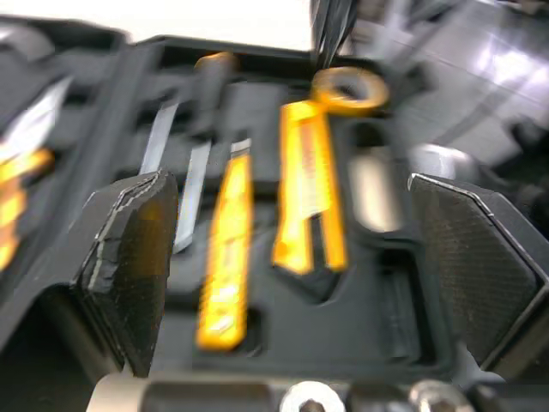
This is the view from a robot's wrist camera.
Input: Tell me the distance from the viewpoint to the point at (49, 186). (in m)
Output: About 0.200 m.
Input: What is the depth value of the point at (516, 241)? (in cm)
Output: About 6.1 cm.
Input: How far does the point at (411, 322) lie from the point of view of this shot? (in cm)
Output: About 17.6 cm.
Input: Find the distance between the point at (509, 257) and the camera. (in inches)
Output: About 2.4 in.
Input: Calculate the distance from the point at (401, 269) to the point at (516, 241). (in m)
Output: About 0.141 m.
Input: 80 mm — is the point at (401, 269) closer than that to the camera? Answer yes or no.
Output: No.
